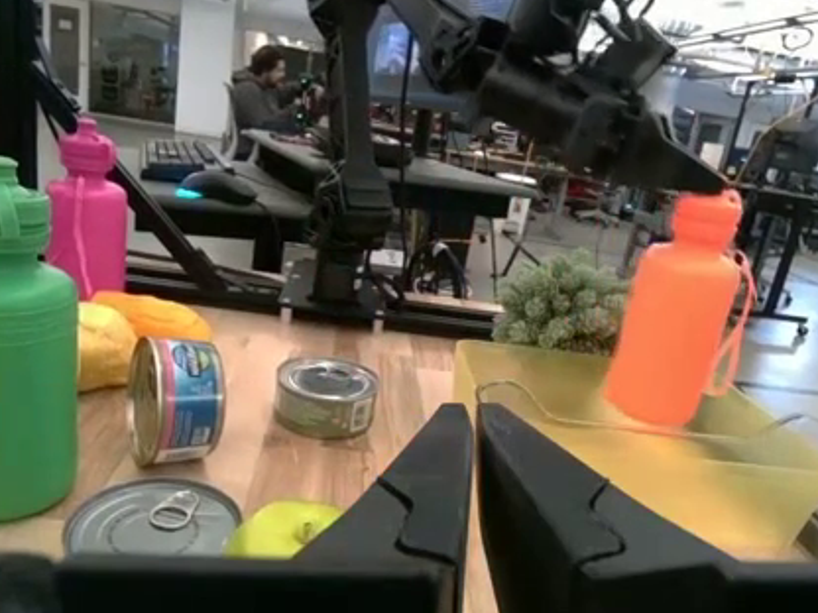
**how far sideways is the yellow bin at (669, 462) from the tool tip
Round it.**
right by 0.16 m

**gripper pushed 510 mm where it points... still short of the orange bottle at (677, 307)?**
no

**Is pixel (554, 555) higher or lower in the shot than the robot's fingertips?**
lower

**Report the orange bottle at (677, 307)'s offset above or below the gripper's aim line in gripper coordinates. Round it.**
down by 0.10 m

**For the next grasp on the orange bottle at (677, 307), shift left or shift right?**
right

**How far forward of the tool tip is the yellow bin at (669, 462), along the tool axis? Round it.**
0.27 m

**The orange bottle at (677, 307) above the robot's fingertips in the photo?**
yes

